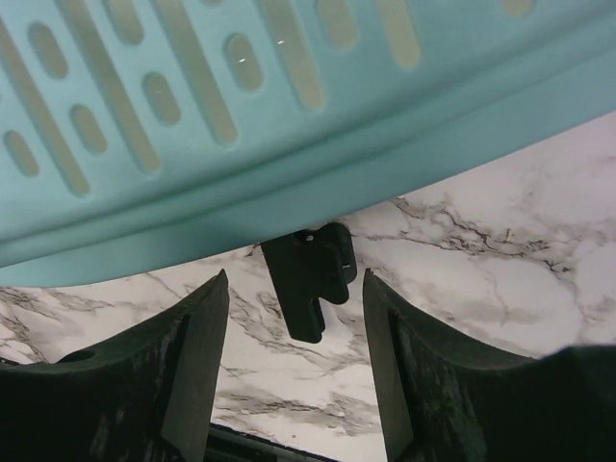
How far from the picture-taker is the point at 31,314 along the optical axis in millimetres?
234

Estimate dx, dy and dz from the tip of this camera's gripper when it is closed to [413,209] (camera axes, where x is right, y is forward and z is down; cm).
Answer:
(5.4, 2.8, -3.1)

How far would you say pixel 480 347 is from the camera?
0.078 meters

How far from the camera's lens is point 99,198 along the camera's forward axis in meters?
0.066

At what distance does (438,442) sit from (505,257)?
5.57 inches

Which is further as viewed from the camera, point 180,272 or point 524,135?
point 180,272

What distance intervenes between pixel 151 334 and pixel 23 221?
1.42 inches

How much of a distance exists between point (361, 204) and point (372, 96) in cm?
2.6

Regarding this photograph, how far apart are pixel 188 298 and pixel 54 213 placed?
5.5 centimetres

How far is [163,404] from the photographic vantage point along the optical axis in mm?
82

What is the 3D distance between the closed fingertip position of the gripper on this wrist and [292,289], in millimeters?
46

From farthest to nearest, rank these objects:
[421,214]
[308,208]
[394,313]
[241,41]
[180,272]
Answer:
[180,272] → [421,214] → [394,313] → [308,208] → [241,41]

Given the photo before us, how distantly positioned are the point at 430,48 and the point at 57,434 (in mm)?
75

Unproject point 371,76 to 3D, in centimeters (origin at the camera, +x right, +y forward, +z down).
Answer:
(0.8, 5.3, -2.2)

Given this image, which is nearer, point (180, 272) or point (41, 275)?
point (41, 275)

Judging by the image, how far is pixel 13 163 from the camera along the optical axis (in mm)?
64

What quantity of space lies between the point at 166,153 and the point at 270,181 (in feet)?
0.057

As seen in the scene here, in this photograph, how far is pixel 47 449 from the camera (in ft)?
0.169

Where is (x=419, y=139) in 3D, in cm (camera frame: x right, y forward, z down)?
(1.8, 6.2, -1.5)

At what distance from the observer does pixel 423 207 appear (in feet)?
0.578

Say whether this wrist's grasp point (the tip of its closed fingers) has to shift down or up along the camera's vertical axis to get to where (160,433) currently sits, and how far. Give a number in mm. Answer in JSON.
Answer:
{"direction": "down", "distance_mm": 23}

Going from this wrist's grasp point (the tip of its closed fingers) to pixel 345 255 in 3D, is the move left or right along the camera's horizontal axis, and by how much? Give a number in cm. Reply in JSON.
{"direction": "right", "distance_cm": 2.3}

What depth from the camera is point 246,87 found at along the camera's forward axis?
5.5 centimetres

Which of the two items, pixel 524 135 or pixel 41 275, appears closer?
pixel 524 135

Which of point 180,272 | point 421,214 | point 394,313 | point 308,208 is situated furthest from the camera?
point 180,272

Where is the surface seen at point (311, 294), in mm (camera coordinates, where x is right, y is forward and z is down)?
(0, 191, 31)

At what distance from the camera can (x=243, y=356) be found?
0.235m
